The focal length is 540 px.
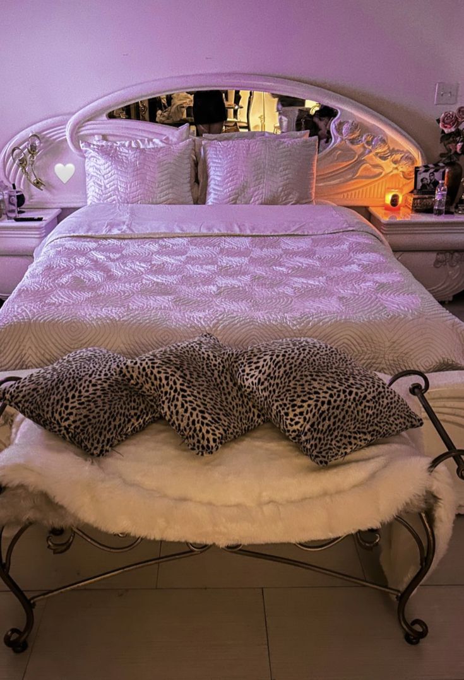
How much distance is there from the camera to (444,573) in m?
1.48

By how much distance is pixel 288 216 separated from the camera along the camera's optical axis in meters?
2.57

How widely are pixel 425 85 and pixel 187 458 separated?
274 cm

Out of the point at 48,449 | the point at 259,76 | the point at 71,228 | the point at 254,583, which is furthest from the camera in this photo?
the point at 259,76

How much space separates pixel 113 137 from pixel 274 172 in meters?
0.98

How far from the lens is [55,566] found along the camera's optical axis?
1.50 metres

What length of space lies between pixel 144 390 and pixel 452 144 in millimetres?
2541

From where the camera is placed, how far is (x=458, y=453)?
1.10 metres

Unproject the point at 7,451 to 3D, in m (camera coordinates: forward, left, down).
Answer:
(1.14, 0.47, 0.23)

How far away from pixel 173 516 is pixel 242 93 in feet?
8.46

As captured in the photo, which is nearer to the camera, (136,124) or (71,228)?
(71,228)

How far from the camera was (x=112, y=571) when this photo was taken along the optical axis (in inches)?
47.9

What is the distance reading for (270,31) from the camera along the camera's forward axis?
2.89 meters

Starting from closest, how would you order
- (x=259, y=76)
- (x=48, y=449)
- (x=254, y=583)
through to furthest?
(x=48, y=449), (x=254, y=583), (x=259, y=76)

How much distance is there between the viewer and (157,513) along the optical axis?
3.58 ft

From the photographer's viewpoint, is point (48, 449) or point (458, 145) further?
point (458, 145)

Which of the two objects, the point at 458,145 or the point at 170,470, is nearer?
the point at 170,470

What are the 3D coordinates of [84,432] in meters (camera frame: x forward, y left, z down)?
(1.17, 0.32, 0.20)

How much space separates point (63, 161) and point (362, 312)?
224 centimetres

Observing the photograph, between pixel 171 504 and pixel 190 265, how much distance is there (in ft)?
3.78

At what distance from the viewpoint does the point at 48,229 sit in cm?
301

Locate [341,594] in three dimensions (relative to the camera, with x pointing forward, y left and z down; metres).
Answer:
(1.42, -0.29, 0.66)

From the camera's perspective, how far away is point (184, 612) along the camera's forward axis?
4.52ft
